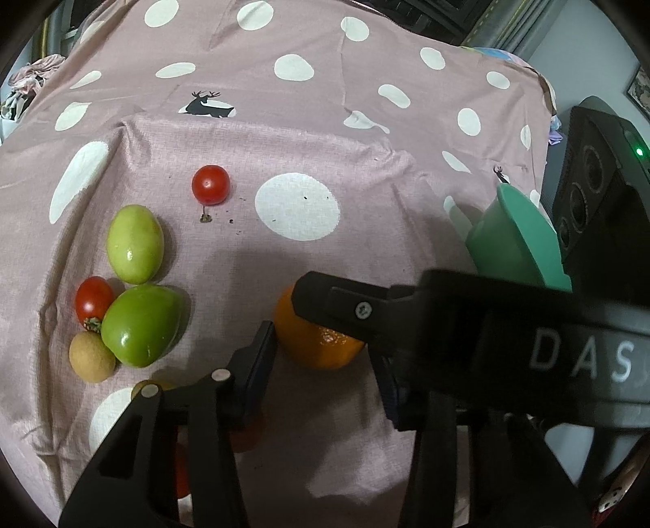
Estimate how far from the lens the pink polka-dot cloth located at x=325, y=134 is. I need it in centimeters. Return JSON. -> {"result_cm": 19.5}
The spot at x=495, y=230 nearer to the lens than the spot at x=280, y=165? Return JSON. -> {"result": true}
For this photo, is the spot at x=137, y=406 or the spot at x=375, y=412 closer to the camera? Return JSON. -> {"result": "spot at x=137, y=406"}
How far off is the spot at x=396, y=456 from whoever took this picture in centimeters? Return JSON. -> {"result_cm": 10.4}
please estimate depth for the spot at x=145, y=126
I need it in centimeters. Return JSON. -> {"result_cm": 13.3}
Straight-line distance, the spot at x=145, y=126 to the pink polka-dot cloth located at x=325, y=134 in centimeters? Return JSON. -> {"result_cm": 15.3}
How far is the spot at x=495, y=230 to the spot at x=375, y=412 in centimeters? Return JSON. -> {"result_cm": 15.1}
